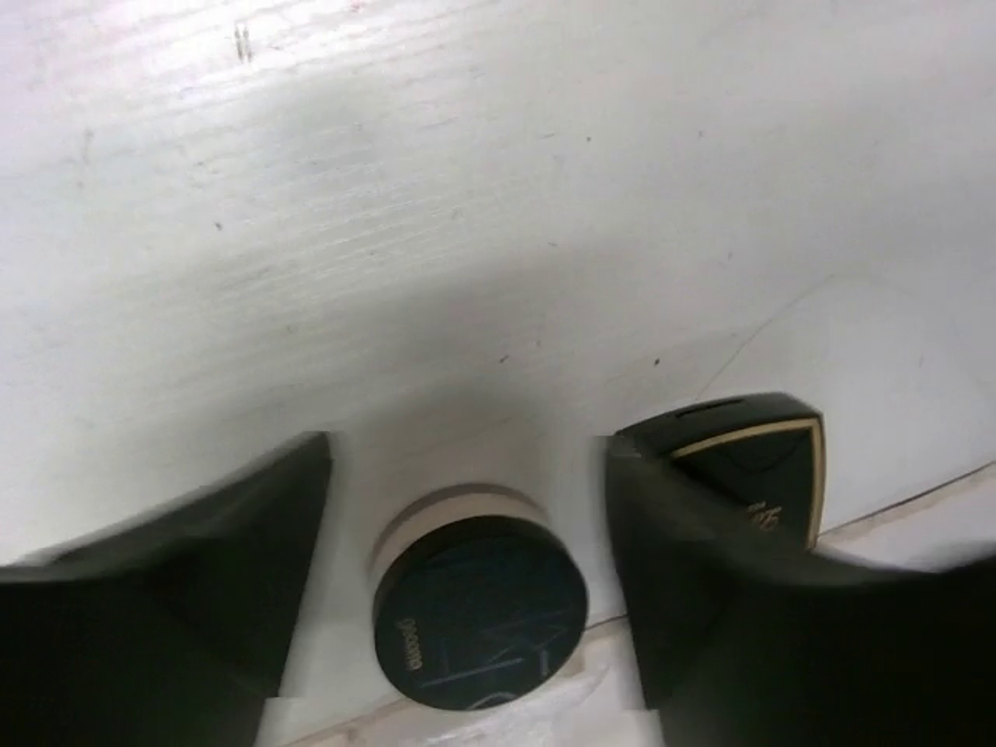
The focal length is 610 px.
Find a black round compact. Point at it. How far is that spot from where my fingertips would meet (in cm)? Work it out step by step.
Where the fingertips would meet: at (464, 448), depth ≈ 14.9 cm
Black round compact: at (483, 595), depth ≈ 16.4 cm
Ahead = object depth − fingertip depth = 16.4 − 14.9 = 1.5 cm
Right of the fingertips ≈ 0.5 cm
Down from the fingertips ≈ 4.1 cm
Distance = √(ahead² + right² + down²) = √(1.5² + 0.5² + 4.1²) = 4.4 cm
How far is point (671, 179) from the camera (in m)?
0.17
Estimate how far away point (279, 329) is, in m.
0.15
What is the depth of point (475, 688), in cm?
17.3
